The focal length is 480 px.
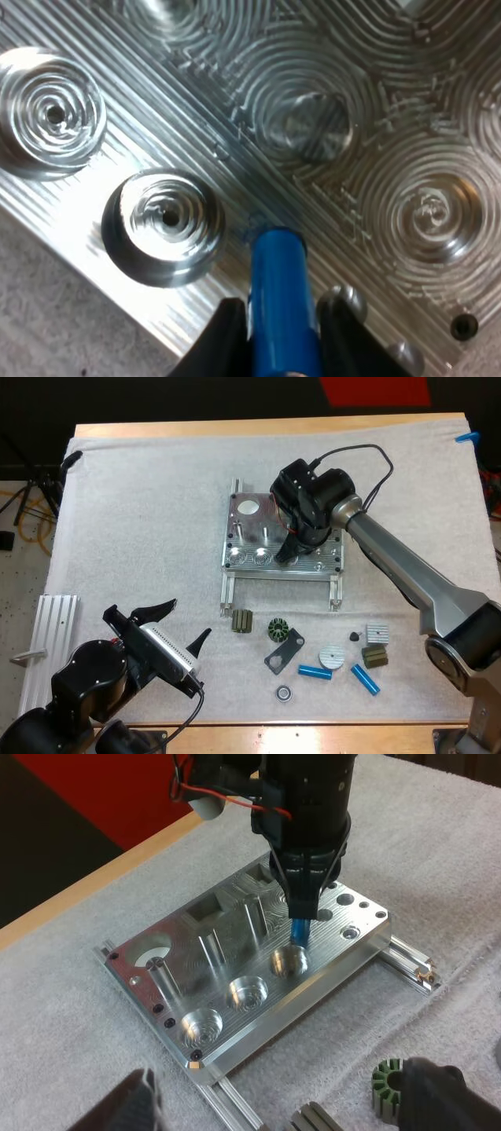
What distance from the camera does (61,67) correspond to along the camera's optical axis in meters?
0.15

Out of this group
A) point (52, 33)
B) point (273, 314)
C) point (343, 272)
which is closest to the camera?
point (273, 314)

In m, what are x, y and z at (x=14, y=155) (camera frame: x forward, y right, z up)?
(0.151, -0.073, 0.010)

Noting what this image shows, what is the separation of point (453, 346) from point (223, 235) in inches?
3.63

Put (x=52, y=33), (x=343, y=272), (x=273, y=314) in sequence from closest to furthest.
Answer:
1. (x=273, y=314)
2. (x=52, y=33)
3. (x=343, y=272)

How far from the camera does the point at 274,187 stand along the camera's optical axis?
157 mm

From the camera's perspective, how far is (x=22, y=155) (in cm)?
15.1

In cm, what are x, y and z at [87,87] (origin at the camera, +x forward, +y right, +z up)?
(14.7, -4.9, 3.0)

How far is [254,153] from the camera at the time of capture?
0.506 feet

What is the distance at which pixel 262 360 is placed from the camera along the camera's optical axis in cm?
10.1

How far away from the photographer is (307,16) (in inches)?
5.80

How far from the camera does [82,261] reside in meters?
0.16

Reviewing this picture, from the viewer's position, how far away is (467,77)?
0.15 m

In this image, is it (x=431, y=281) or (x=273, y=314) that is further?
(x=431, y=281)

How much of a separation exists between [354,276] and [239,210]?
46 mm

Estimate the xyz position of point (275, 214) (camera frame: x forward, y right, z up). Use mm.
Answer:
(159, 8, -9)

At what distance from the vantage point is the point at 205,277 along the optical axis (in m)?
0.16

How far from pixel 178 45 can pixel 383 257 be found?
96 mm

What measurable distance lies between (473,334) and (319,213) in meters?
0.07

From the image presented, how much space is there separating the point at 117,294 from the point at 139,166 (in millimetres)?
44

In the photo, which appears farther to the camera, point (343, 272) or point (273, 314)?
point (343, 272)

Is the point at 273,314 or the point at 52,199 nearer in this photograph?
the point at 273,314

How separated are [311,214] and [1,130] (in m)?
0.10
